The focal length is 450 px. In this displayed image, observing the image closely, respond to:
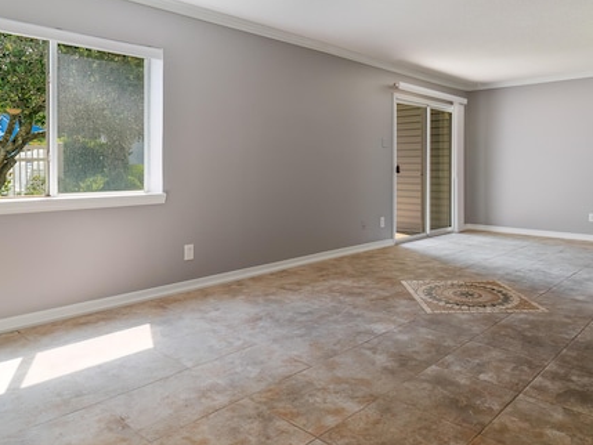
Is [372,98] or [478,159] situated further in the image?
[478,159]

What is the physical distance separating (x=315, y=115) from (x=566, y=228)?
13.8 ft

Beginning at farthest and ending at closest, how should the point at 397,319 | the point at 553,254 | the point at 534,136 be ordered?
the point at 534,136 → the point at 553,254 → the point at 397,319

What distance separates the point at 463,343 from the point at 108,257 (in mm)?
2575

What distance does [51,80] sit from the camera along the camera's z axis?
317 cm

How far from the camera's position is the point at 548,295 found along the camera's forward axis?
3542mm

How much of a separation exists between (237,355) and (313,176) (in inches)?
105

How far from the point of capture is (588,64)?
17.7 feet

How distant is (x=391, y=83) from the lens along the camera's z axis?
5.71 m

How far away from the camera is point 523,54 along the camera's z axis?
4.99 meters

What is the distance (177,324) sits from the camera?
3.09m

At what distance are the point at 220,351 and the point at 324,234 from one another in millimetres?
2601

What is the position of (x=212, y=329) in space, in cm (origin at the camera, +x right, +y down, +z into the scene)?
(-54, 69, 296)

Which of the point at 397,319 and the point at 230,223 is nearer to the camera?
the point at 397,319

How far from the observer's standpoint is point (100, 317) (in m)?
3.27

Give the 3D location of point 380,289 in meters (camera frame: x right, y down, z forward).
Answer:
(0.73, 0.57, 3.81)

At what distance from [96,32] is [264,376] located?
2697 millimetres

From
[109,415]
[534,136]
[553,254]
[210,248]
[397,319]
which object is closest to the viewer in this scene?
[109,415]

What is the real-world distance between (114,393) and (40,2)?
2564mm

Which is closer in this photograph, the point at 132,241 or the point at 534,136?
the point at 132,241

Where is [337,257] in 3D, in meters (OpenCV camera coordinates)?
(0.49, 0.40, 5.13)

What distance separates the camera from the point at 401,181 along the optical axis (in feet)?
22.6

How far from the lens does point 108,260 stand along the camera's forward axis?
3458 mm
